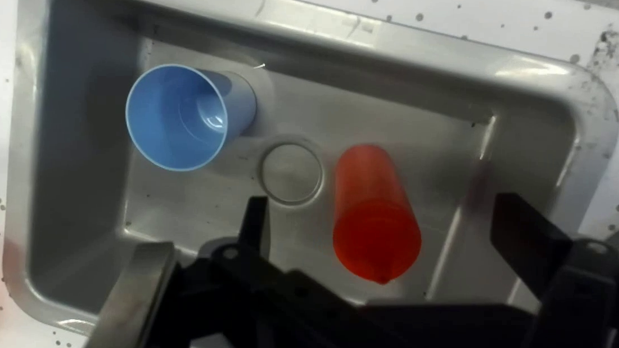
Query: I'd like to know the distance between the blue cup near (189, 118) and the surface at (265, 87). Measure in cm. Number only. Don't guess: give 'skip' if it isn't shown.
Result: 4.6
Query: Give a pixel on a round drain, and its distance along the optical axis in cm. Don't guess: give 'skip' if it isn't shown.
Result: (292, 174), 24.6 cm
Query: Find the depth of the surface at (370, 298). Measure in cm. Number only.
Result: 25.3
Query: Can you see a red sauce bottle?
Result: Yes.
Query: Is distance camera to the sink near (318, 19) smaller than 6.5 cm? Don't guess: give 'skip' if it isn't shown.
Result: No.
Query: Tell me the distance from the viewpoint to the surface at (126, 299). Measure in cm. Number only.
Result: 9.5
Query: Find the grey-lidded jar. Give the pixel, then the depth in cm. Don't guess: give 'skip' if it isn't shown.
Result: skip
